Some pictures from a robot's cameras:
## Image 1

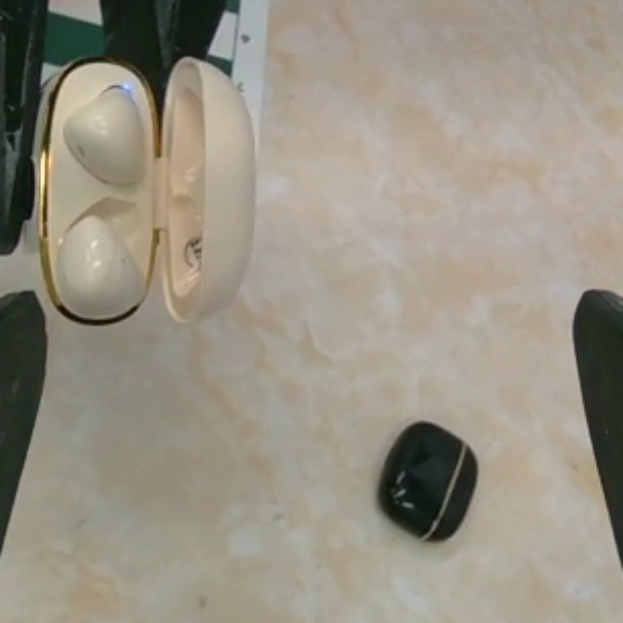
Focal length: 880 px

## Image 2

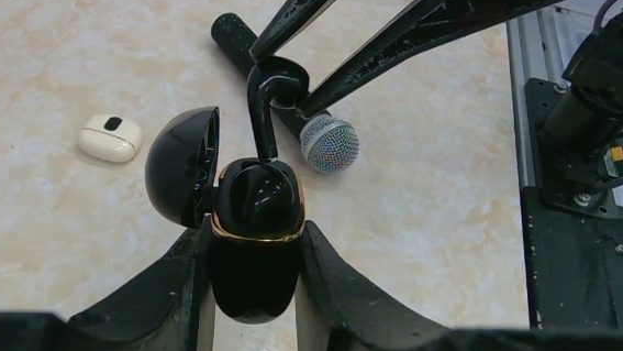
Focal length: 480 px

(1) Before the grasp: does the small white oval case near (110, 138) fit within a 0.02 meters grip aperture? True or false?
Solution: False
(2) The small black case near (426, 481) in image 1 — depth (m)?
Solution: 0.415 meters, roughly.
